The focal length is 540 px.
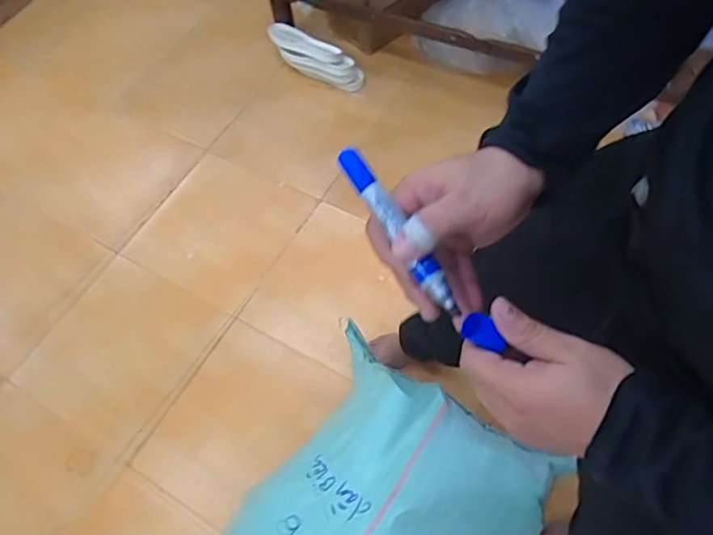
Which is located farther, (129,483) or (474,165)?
(129,483)

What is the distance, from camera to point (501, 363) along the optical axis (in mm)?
344

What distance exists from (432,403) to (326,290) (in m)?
0.508

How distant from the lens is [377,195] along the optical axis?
351 mm

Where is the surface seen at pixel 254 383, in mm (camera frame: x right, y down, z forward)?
(-230, 261, 1210)

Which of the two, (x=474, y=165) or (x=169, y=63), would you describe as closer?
(x=474, y=165)

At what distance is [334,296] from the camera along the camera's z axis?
4.281ft

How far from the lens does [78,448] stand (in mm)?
1123

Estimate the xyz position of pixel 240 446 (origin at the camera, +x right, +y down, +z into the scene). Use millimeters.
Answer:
(-246, 380, 1143)

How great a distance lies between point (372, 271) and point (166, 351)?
51.3cm

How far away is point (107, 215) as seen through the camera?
146.7cm

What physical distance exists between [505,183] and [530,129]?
4.0 centimetres

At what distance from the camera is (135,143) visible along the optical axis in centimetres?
152.9

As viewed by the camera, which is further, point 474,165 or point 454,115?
point 454,115

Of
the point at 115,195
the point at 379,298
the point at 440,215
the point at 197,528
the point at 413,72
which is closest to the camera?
the point at 440,215

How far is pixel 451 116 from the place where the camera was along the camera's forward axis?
149.2cm

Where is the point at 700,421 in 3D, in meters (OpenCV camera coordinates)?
(0.196, 0.088, 0.306)

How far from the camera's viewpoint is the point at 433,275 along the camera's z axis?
34.6cm

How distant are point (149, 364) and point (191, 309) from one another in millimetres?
152

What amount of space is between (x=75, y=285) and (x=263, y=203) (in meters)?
0.542

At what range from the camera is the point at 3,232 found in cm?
138.9

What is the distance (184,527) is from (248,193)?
0.802m

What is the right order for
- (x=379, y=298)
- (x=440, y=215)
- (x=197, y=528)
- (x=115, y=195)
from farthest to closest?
1. (x=115, y=195)
2. (x=379, y=298)
3. (x=197, y=528)
4. (x=440, y=215)
